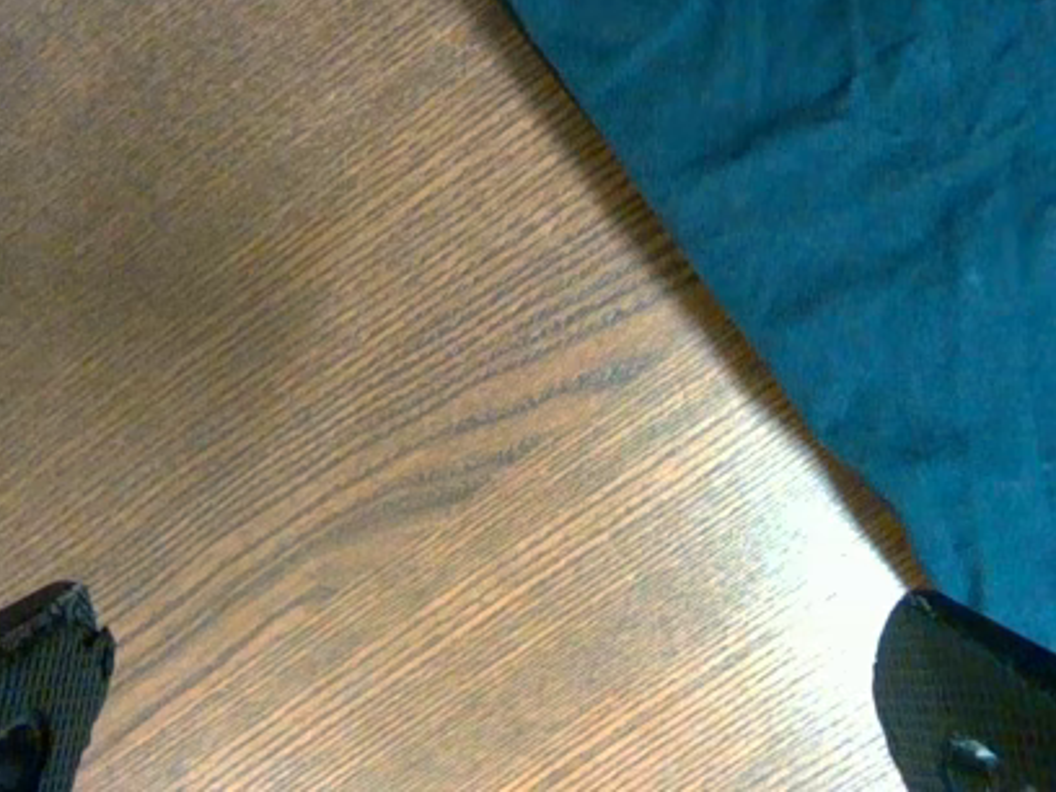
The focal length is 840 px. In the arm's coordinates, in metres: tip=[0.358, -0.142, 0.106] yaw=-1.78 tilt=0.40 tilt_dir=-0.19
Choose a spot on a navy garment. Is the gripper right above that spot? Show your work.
Navy garment: at (943, 78)
Going straight down, the gripper lands at: (493, 447)
Error right in the picture ≈ 0.100 m
Error up in the picture ≈ 0.088 m
Picture right, in the arm's axes = (cos(yaw), sin(yaw)) = (cos(-1.78), sin(-1.78)) = (-0.208, -0.978)
Picture up, in the arm's axes = (-sin(yaw), cos(yaw)) = (0.978, -0.208)
Move = error right × picture right + error up × picture up = 0.100 × (-0.208, -0.978) + 0.088 × (0.978, -0.208) = (0.065, -0.116) m
Goal = tip + move = (0.358, -0.142) + (0.065, -0.116) = (0.423, -0.258) m
Distance to move = √(0.065² + (-0.116)²) = 0.133 m
Lined up (within 0.02 m)? 0.133 ≥ 0.02, so no
